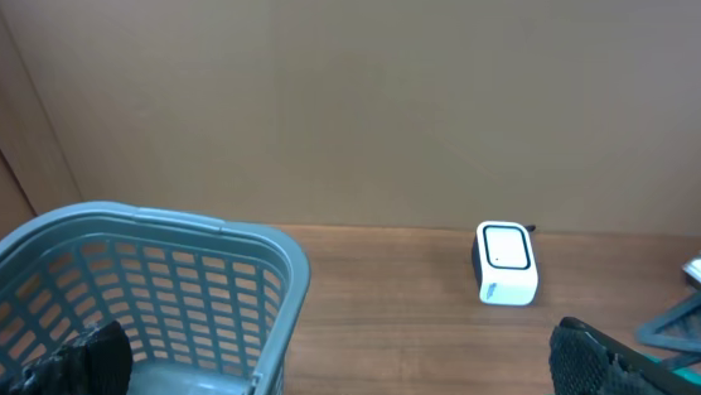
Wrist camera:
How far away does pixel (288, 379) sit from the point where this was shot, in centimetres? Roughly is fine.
58cm
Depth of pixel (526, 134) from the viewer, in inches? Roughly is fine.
28in
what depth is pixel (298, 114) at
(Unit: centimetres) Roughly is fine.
70cm
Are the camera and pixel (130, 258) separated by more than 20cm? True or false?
true
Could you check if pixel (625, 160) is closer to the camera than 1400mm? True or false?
true
